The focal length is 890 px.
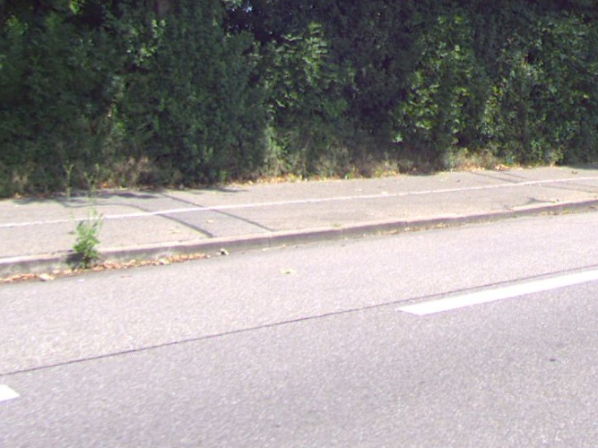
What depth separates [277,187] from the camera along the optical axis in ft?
43.3

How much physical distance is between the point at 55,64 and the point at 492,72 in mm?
8641

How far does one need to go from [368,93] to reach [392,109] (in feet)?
2.06

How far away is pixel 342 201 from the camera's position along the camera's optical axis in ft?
39.3

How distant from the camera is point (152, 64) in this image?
42.6ft

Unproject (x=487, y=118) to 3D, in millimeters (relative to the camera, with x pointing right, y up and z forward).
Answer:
(3627, 1924, 16716)

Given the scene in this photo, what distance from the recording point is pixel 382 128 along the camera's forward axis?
15.4 meters

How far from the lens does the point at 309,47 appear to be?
46.3ft

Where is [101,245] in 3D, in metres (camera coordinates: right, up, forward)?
(-1.87, -0.18, 8.86)

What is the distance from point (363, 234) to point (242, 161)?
12.7 feet

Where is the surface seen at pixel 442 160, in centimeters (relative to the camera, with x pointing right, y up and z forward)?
(264, 111, 1620)

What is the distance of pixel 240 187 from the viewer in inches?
516

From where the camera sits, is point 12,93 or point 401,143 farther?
point 401,143

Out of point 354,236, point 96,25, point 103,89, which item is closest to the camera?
point 354,236

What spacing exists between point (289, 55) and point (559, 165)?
6705mm

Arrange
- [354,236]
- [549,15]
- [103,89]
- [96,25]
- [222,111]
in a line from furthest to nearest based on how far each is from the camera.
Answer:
[549,15] > [96,25] > [222,111] > [103,89] > [354,236]

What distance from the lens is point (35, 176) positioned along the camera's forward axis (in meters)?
12.1

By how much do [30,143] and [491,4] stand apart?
9526mm

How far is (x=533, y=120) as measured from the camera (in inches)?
691

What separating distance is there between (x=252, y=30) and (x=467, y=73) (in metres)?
4.21

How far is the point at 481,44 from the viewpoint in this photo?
55.5 feet

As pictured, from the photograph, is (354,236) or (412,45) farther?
(412,45)
